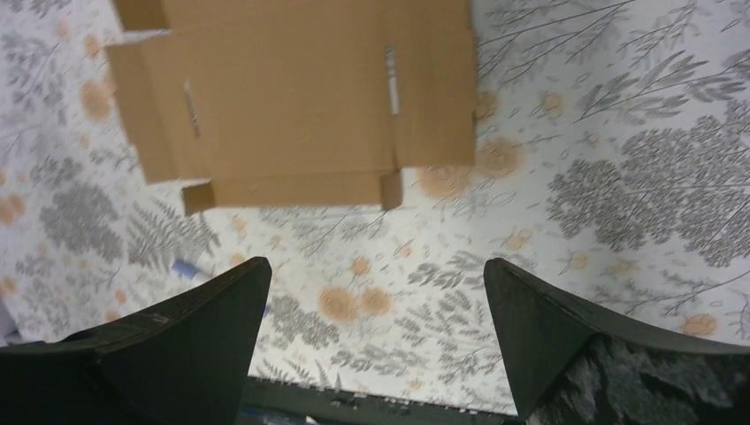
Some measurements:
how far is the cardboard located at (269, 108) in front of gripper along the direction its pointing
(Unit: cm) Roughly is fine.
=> Counting only the direction the gripper points, the cardboard is ahead of the jaw tips by 20 centimetres.
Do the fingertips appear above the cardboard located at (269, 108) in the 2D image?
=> No.
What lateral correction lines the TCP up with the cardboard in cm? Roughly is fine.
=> With respect to the gripper tips, the lateral displacement of the cardboard is 9 centimetres left.
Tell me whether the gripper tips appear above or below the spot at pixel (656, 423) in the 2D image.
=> The gripper tips appear above the spot at pixel (656, 423) in the 2D image.
